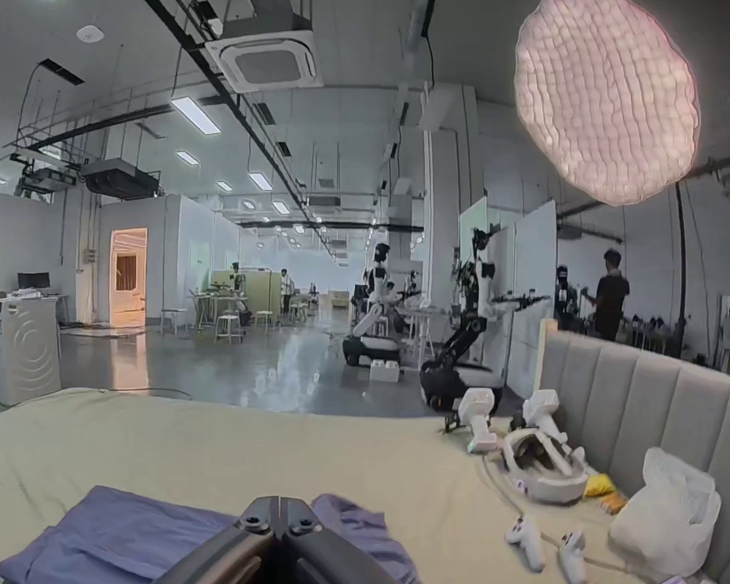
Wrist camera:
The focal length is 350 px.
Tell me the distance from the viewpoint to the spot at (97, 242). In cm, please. ~647.1 cm.
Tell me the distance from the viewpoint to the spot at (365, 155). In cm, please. ~843.0 cm.
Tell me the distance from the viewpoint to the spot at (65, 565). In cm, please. ~26.9 cm.
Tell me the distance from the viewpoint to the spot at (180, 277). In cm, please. ~657.0 cm.
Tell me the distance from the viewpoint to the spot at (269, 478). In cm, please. ~69.8 cm.
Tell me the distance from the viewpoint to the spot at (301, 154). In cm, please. ~842.1 cm.
